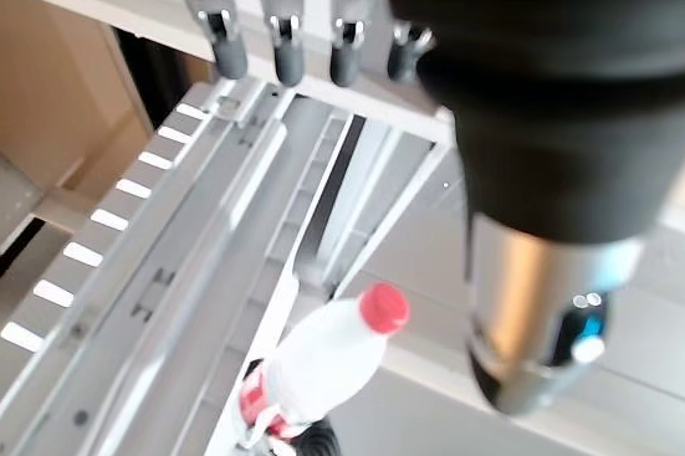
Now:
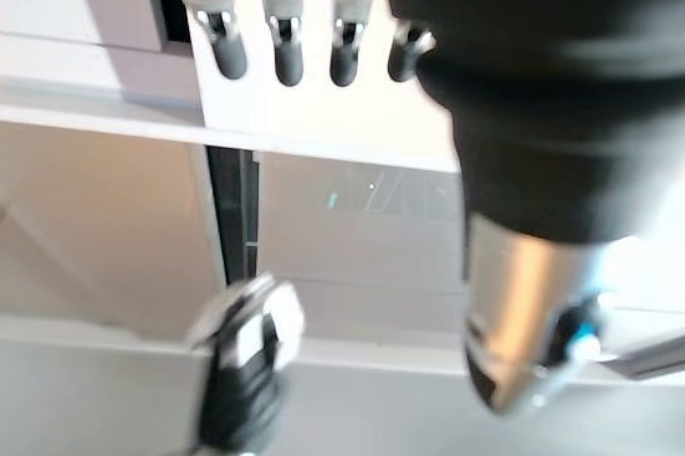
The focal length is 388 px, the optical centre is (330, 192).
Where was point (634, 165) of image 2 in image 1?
on the gripper
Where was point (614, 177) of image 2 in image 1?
on the gripper
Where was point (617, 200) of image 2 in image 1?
on the gripper
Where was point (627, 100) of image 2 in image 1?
on the gripper
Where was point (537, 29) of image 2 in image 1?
on the gripper
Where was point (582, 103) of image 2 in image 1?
on the gripper
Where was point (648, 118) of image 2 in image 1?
on the gripper
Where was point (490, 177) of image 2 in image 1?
on the gripper
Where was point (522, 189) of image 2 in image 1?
on the gripper
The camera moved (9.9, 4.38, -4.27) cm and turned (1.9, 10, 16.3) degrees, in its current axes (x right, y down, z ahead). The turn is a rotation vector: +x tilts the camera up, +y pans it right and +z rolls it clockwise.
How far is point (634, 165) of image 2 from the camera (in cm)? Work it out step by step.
In image 1: it moves with the camera, so can't triangulate
Estimated depth ≈ 5.6 cm
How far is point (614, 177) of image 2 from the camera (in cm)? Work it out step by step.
In image 1: it moves with the camera, so can't triangulate
Estimated depth ≈ 5.7 cm
